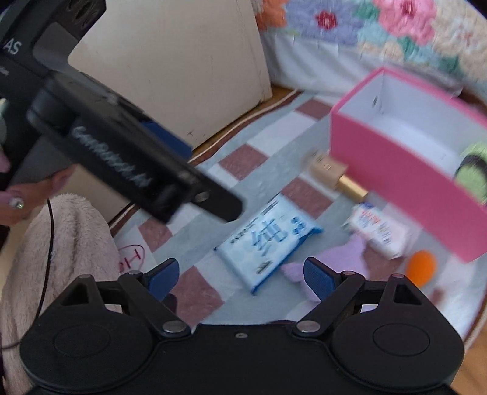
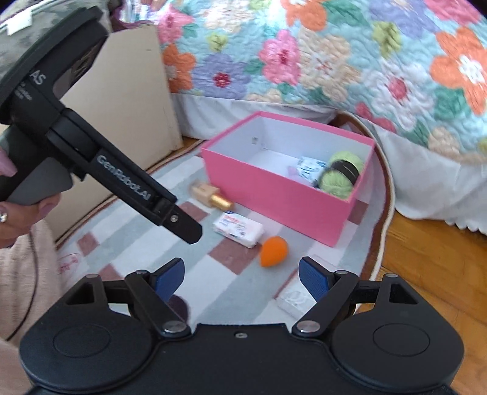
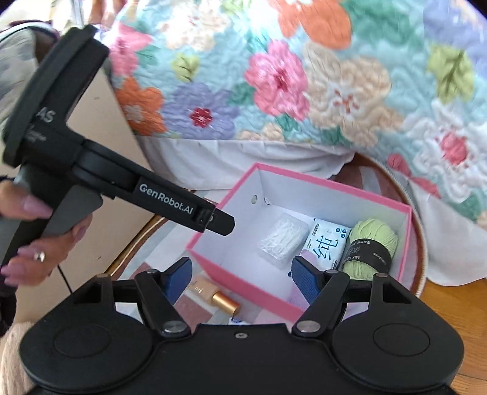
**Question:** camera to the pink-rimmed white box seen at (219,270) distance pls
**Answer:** 11.9 inches

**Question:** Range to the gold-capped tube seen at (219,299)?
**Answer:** 13.6 inches

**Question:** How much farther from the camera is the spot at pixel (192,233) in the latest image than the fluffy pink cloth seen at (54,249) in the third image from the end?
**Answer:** 11.2 inches

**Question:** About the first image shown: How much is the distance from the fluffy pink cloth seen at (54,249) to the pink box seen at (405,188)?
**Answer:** 17.2 inches

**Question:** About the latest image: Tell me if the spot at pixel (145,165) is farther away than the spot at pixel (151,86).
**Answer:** yes

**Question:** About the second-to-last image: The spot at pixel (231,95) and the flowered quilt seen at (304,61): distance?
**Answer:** 9.5 inches

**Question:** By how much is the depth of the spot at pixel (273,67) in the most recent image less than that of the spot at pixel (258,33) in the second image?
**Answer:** 4.9 inches

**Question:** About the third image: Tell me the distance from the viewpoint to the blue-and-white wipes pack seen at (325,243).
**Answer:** 14.5 inches

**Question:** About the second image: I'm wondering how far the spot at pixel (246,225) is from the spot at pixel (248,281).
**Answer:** 3.9 inches

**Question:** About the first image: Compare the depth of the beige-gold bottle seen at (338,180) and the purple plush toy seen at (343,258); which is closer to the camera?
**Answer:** the purple plush toy

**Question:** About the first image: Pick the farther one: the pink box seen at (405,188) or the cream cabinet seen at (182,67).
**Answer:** the cream cabinet

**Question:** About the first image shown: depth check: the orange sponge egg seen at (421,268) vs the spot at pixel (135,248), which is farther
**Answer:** the spot at pixel (135,248)

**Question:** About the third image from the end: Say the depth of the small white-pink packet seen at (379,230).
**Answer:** 9.7 inches

